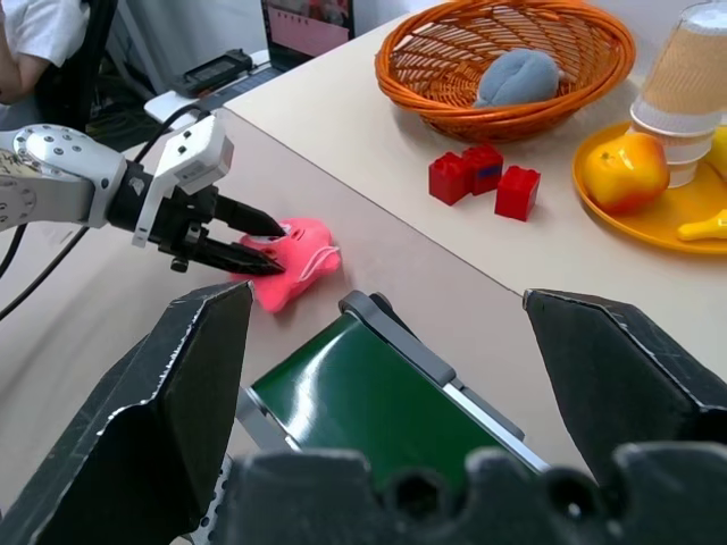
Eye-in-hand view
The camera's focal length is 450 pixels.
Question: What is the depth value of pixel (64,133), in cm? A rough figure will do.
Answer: 32 cm.

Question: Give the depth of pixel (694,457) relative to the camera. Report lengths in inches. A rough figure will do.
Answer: 2 in.

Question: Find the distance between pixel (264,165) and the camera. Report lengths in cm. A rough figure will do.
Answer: 54 cm.

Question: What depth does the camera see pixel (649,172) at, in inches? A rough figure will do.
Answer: 14 in.

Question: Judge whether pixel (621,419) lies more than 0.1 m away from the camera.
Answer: No.

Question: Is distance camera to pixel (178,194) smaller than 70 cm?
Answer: Yes.

